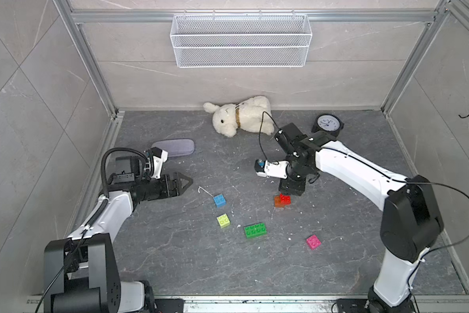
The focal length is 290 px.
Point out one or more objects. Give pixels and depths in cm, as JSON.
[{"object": "lime lego brick", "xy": [223, 220], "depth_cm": 90.1}, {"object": "black round clock", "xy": [328, 126], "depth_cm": 113.4}]
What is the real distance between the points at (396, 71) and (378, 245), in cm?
66.3
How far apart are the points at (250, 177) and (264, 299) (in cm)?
38.1
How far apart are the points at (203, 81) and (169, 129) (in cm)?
23.9
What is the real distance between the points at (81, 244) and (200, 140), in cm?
68.8
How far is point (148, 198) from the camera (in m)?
0.769
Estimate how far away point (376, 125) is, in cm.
118.7
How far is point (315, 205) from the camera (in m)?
0.955
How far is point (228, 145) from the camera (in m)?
1.114
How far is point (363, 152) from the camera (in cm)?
109.2
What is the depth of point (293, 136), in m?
0.728
